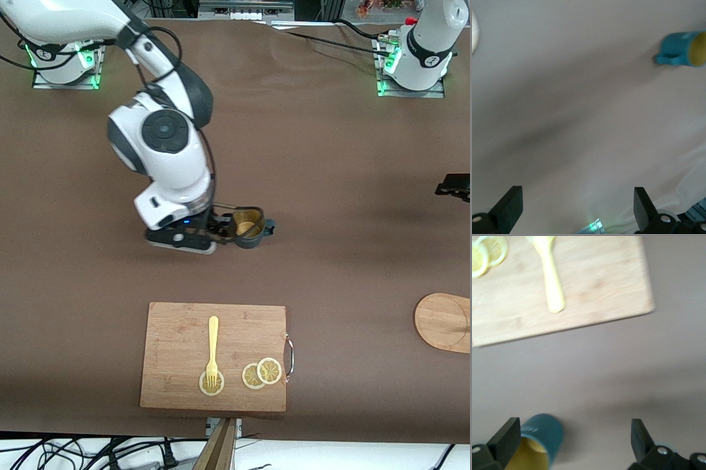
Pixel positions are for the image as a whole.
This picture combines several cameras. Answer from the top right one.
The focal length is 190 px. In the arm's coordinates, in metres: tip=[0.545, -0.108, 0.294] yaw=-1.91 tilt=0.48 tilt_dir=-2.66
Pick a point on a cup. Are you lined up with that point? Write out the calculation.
Cup: at (687, 48)
Going straight down, the gripper lands at: (538, 98)
Error right in the image ≈ 0.316 m
Error up in the image ≈ 0.097 m
Image right, in the arm's axes = (cos(yaw), sin(yaw)) = (cos(-1.91), sin(-1.91)) = (-0.333, -0.943)
Image up, in the arm's axes = (-sin(yaw), cos(yaw)) = (0.943, -0.333)
Move = error right × image right + error up × image up = 0.316 × (-0.333, -0.943) + 0.097 × (0.943, -0.333) = (-0.014, -0.330) m
New position = tip + move = (0.545, -0.108) + (-0.014, -0.330) = (0.531, -0.438) m
Distance to move = √((-0.014)² + (-0.330)²) = 0.330 m
Lined up (within 0.02 m)? 0.330 ≥ 0.02, so no
